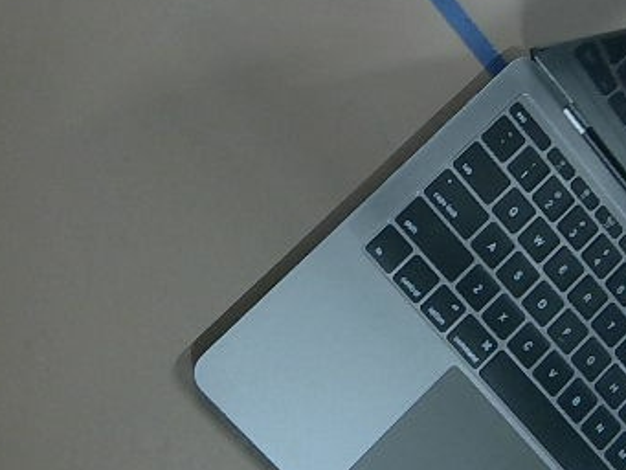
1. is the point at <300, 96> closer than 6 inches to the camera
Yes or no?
no
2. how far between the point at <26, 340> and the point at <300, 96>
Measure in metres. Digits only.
0.155
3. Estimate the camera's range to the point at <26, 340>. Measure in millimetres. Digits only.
365
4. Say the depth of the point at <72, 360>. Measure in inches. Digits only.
14.6
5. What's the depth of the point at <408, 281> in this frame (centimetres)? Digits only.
39.4
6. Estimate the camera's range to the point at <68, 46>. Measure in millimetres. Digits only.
358
